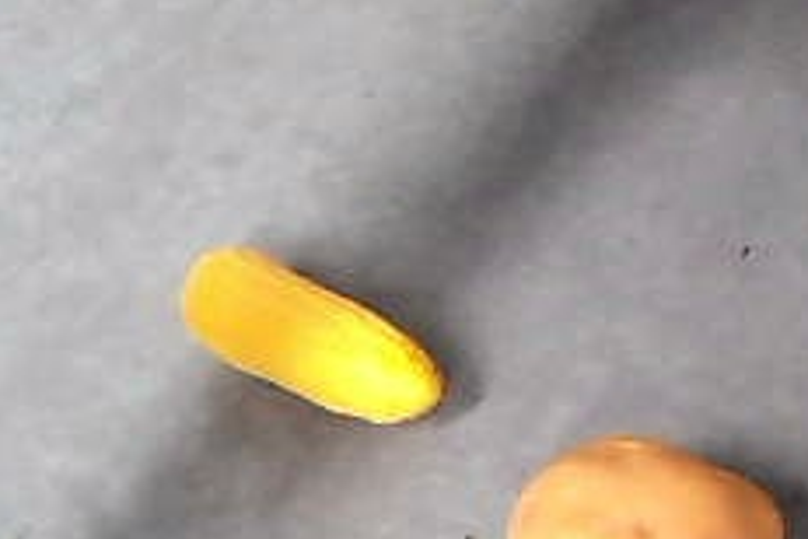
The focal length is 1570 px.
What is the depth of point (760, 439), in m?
0.518
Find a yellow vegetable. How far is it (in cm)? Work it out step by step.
Position in the image: (278, 323)
Edges: (288, 385), (335, 296)
Size in the image = sqrt((335 - 288)^2 + (385 - 296)^2) = 101 px
Physical size: about 3.8 cm
Depth = focal length * physical size / size in the image = 1570 * 3.8 / 101 = 59.1 cm
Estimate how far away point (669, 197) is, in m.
0.580
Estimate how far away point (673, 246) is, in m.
0.569
